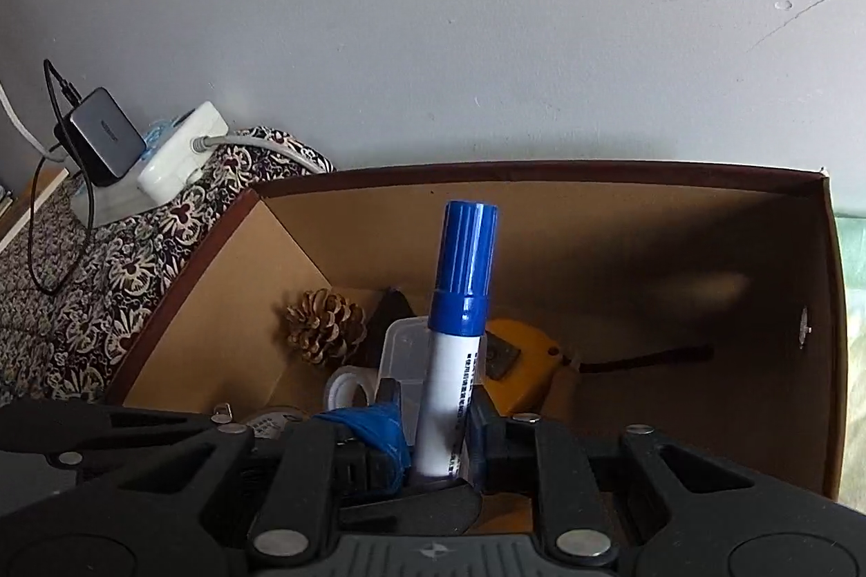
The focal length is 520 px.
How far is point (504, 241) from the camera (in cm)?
26.6
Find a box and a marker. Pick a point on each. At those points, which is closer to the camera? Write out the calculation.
Box: at (621, 261), depth ≈ 24.1 cm
Marker: at (460, 305), depth ≈ 12.6 cm
Compare the depths: 12.6 < 24.1
Closer: marker
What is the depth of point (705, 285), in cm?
22.7
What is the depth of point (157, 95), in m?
0.405
